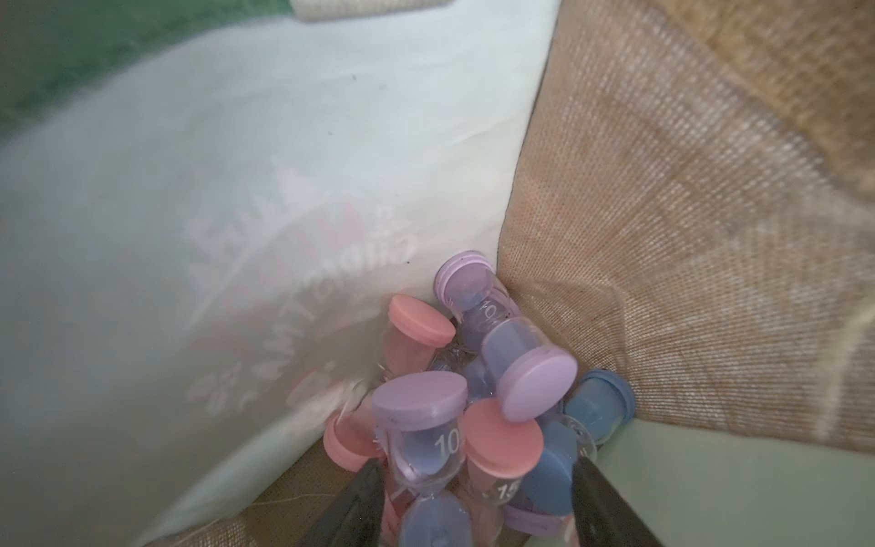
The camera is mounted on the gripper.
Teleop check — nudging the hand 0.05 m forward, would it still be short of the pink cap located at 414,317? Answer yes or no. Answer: Yes.
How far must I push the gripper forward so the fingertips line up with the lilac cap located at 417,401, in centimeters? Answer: 3.5 cm.
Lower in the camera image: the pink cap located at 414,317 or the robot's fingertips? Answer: The robot's fingertips.
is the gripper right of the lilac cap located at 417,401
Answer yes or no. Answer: Yes.
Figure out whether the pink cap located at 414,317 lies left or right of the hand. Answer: Left.
